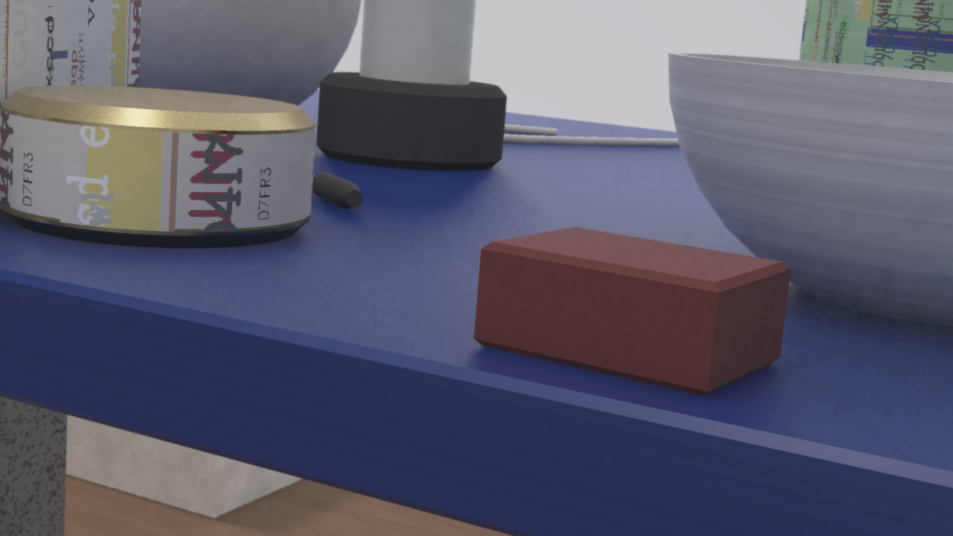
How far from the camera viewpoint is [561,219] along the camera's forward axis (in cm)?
46.1

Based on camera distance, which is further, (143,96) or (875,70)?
(875,70)

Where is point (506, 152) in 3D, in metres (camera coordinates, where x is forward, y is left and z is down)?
(0.670, -0.015, -0.056)

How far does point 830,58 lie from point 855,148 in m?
0.22

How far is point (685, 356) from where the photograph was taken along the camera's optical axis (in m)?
0.25

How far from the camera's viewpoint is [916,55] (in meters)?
0.49

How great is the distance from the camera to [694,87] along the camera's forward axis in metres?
0.34

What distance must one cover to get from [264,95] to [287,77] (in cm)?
1.4

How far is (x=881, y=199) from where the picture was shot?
0.30 metres

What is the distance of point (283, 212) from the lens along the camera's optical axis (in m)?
0.37

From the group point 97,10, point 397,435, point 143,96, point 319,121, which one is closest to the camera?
point 397,435

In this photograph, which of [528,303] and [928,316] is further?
[928,316]

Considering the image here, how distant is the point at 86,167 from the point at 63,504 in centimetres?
94.5

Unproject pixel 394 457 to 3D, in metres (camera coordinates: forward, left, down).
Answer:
(0.266, 0.016, 0.036)

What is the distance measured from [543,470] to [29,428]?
1.00 metres

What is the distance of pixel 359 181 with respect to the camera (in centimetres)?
51.7

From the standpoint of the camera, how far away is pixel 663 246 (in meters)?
0.28
